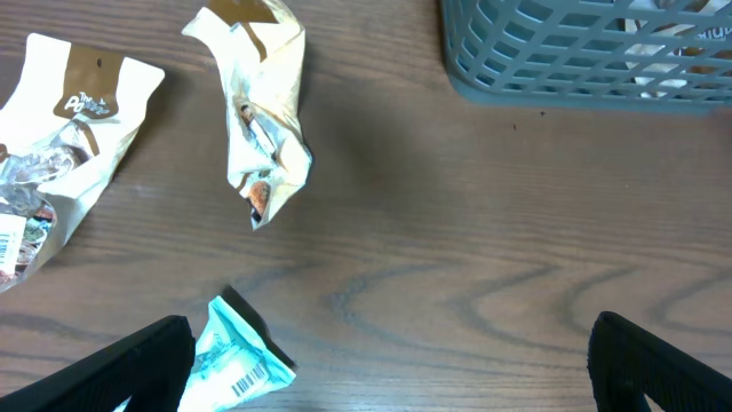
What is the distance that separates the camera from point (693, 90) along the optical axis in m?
0.356

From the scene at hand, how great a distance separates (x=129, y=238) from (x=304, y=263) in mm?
147

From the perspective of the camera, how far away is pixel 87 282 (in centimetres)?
29.6

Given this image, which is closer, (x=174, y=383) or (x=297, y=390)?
(x=174, y=383)

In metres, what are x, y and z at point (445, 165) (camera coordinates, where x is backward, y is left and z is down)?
(-0.362, -0.074, -0.040)

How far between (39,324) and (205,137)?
19.4cm

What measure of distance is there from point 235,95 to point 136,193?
126 mm

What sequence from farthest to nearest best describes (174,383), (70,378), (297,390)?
(297,390) > (174,383) > (70,378)

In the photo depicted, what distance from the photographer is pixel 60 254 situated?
29.9 centimetres

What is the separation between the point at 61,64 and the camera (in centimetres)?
32.4

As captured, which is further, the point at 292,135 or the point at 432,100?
the point at 432,100

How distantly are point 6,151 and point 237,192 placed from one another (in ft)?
0.635

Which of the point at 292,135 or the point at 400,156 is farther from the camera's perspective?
the point at 400,156

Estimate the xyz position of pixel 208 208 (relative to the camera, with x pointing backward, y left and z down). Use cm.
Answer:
(-32.3, 14.0, 0.2)

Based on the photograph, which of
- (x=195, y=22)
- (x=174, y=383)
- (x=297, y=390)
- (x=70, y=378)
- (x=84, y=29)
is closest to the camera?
(x=70, y=378)

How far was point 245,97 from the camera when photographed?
0.299 metres

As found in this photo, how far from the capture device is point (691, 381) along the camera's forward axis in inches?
2.55

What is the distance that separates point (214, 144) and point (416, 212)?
196 mm

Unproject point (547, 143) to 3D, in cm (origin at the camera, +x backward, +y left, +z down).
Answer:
(-38.3, -18.4, -6.5)

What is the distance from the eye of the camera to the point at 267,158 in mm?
292

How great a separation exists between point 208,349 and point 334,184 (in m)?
0.169

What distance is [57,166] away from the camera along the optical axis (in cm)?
28.6

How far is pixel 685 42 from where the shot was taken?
0.275 meters
